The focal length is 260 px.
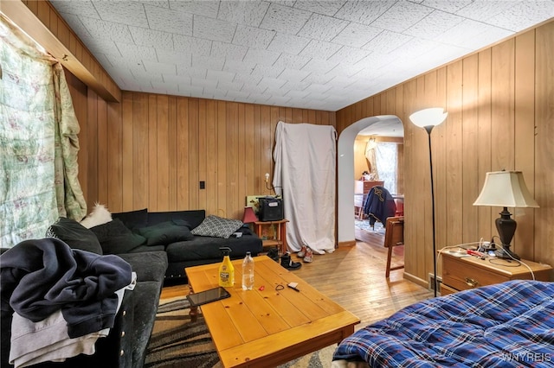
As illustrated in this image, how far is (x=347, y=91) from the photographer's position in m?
3.46

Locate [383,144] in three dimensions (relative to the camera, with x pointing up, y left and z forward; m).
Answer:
(1.15, -3.12, 7.43)

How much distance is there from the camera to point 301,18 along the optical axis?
1854 mm

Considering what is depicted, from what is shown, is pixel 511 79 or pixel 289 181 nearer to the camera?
pixel 511 79

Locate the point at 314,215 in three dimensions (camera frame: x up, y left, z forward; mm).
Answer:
(-543, -648, 4387)

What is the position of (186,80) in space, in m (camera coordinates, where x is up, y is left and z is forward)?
(1.25, 1.10, 3.09)

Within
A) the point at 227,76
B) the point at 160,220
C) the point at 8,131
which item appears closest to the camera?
the point at 8,131

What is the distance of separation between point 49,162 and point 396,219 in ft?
12.0

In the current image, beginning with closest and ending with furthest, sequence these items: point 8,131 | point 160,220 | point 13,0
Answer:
point 13,0, point 8,131, point 160,220

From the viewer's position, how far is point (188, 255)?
2.90m

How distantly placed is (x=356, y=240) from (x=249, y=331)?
4.07 meters

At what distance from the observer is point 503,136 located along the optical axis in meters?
2.18

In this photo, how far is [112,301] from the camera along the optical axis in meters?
1.06

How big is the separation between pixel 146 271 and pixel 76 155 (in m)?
1.40

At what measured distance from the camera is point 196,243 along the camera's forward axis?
9.87ft

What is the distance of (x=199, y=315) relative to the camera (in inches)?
88.4

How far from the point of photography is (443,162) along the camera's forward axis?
2.70 metres

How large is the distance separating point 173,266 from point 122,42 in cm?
225

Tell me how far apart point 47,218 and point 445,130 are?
3.79 m

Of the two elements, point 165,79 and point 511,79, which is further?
point 165,79

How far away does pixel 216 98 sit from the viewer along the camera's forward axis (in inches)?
150

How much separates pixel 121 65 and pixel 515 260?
3.94 meters

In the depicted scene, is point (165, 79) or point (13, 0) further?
point (165, 79)
